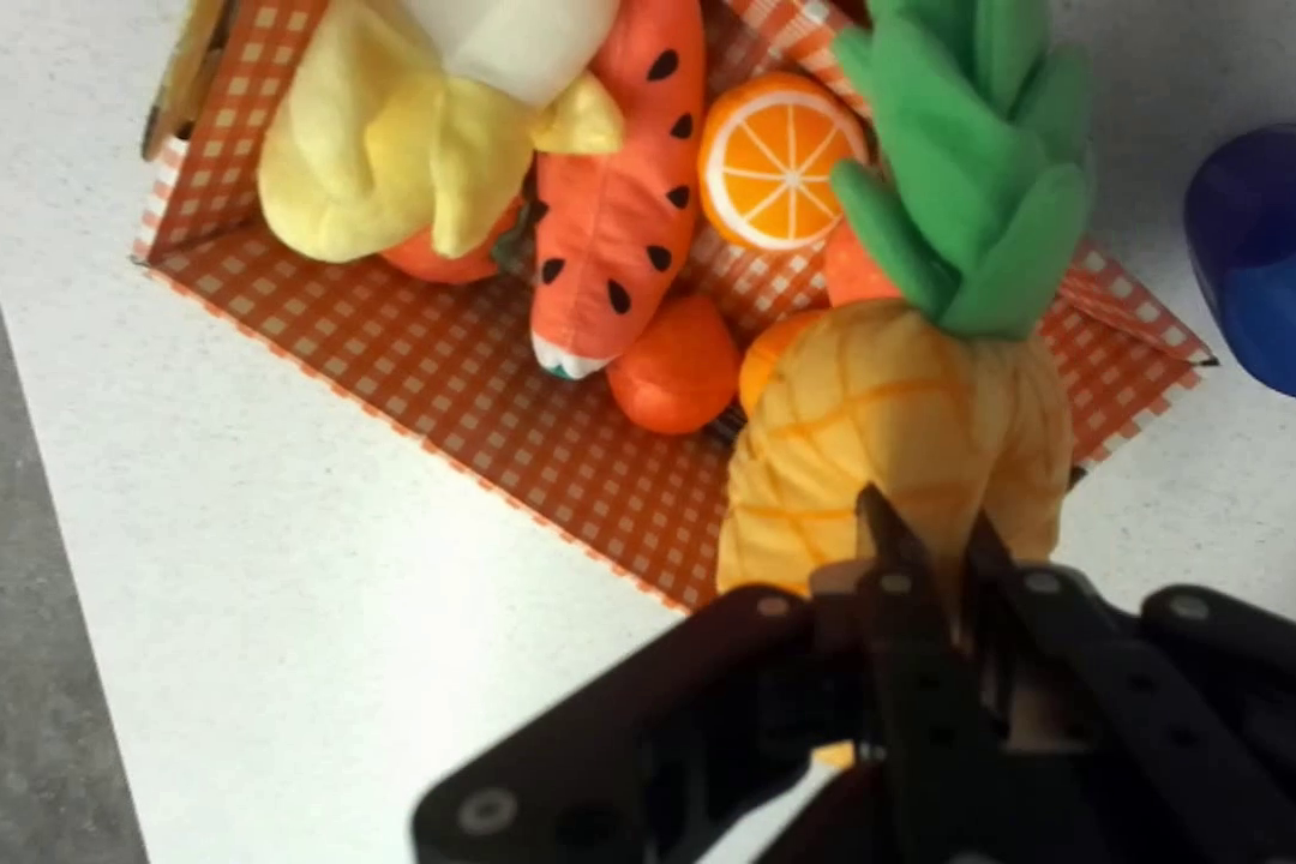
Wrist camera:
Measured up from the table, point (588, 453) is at 0.07 meters.
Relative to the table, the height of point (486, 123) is 0.09 meters.
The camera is 0.33 meters above the table.
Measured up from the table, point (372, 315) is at 0.07 meters.
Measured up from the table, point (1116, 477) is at 0.00 meters.
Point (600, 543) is 0.10 meters above the table.
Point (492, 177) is 0.10 meters above the table.
